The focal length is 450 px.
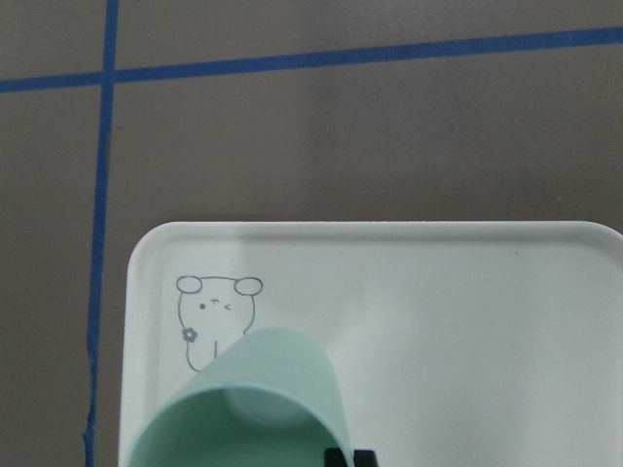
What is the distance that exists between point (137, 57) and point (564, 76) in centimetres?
28.1

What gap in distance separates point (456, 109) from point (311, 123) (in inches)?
3.61

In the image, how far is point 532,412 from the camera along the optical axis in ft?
0.86

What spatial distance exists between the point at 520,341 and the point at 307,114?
0.633 ft

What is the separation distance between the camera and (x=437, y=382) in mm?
273

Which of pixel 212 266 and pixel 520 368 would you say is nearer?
pixel 520 368

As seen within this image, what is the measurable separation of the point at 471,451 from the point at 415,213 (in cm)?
14.7

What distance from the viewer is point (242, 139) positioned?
0.990 feet

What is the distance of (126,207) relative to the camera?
1.029ft

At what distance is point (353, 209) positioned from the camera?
28.8 centimetres

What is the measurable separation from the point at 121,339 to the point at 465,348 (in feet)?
0.75

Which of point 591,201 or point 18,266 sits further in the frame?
point 18,266

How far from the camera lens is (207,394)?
0.19m

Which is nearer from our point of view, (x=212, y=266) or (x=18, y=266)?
(x=212, y=266)

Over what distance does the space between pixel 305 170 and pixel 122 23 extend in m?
0.17

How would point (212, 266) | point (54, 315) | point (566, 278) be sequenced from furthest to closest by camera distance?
point (54, 315) > point (212, 266) > point (566, 278)

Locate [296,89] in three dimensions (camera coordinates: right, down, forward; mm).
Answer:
(-10, -95, 297)

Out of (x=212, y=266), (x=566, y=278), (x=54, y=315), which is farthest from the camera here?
(x=54, y=315)

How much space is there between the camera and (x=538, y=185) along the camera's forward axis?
0.27 metres

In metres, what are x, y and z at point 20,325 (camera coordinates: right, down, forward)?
(-0.210, 0.068, 0.324)

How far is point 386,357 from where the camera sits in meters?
0.28

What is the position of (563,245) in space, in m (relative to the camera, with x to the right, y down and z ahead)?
(0.148, 0.008, 0.264)

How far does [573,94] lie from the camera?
26.9 centimetres
